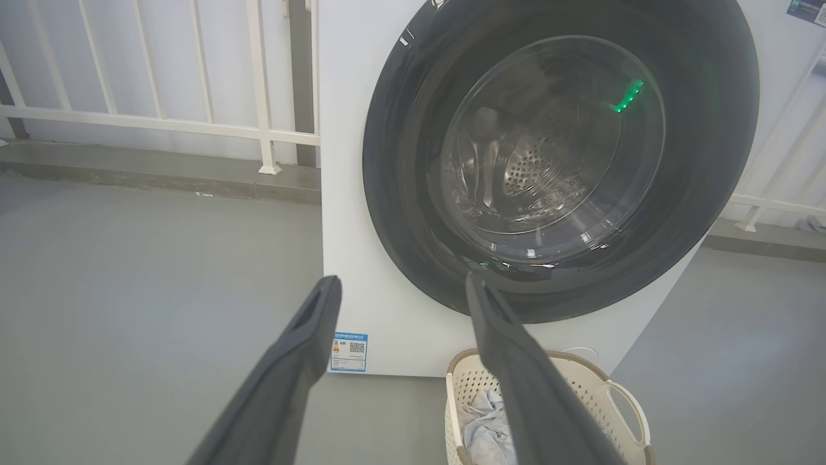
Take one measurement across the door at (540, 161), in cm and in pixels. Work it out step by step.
Real span ≈ 45.7 cm
Endpoints: (363, 161), (745, 161)
Span in pixels = 745 − 363 = 382 px
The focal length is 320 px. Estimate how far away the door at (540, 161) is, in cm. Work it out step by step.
Distance from the camera = focal length × real span / span in pixels = 320 × 45.7 / 382 = 38.3 cm
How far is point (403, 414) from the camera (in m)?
0.56
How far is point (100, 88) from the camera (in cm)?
99.3
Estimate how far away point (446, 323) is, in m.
0.54
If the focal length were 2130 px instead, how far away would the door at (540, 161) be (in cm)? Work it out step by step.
Distance from the camera = focal length × real span / span in pixels = 2130 × 45.7 / 382 = 254.8 cm
